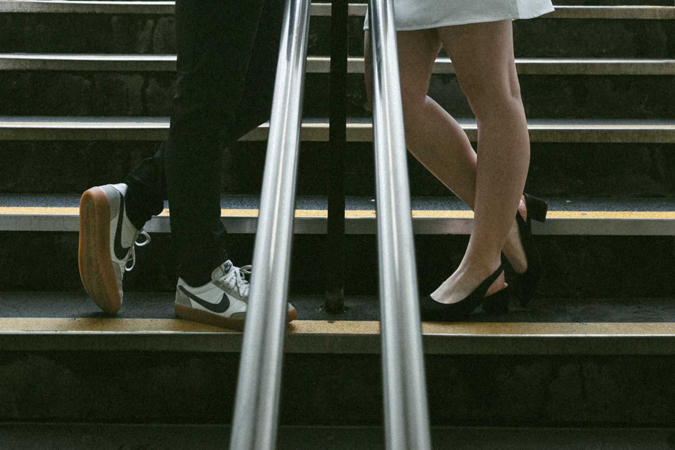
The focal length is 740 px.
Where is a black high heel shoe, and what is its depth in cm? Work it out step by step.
Position in the image: (530, 249)
Opposite edges: (525, 305), (533, 196)
Span in pixels = sqrt((533 - 525)^2 + (305 - 196)^2) = 109 px
Actual span: about 24.6 cm
Distance from the camera = focal length * actual span / span in pixels = 740 * 24.6 / 109 = 167.0 cm
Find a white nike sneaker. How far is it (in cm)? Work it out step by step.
Position in the image: (106, 243)
Opposite edges: (106, 311), (107, 184)
Span in pixels = sqrt((107 - 106)^2 + (311 - 184)^2) = 127 px
Actual span: about 26.7 cm
Distance from the camera = focal length * actual span / span in pixels = 740 * 26.7 / 127 = 155.6 cm
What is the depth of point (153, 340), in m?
1.47
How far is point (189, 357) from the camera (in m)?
1.50
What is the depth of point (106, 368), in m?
1.50
